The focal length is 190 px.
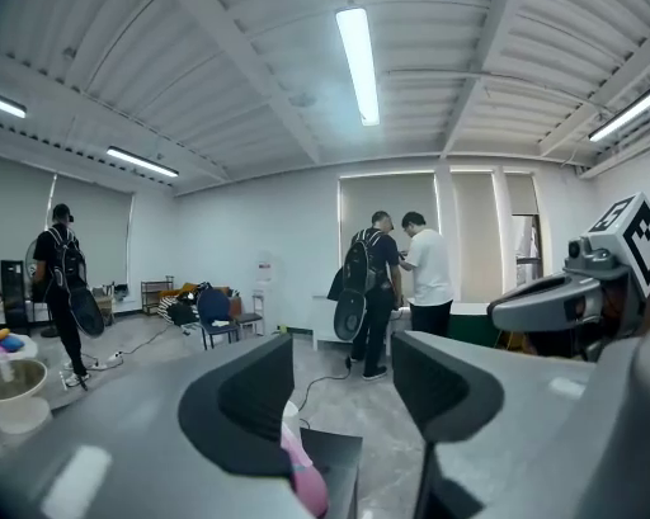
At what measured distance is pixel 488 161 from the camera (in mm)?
2102

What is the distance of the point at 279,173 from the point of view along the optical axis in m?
3.127

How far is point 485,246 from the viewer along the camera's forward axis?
2261 millimetres

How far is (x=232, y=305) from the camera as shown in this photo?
10.451ft

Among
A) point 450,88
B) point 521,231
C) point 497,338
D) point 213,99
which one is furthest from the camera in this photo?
point 521,231

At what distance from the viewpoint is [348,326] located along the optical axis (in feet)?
5.539

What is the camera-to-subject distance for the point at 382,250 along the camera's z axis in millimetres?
1552

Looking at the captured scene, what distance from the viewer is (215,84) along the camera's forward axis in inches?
51.12

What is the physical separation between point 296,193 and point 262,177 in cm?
81.1

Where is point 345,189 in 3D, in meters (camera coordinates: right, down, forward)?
(0.323, -1.105, 2.885)

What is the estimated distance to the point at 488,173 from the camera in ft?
7.195

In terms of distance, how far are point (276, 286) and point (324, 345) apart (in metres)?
1.224

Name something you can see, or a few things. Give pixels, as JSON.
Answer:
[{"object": "pink bottle", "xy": [307, 479]}]

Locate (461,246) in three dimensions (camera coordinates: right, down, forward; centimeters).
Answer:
(196.6, -15.1, 237.5)

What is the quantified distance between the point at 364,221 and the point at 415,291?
57.48 inches

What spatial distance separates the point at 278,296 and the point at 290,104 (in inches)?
106.78

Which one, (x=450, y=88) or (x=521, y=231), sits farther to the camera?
(x=521, y=231)
